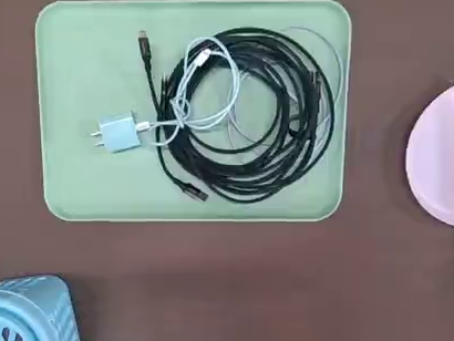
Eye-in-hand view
the green tray actual length:
38.3cm
the green tray measured width:
26.9cm
camera-to-charger distance:
53.9cm
the green tray located at (81, 107)–the charger located at (119, 132) distance:
5.6cm
lens-to-green tray distance:
53.7cm
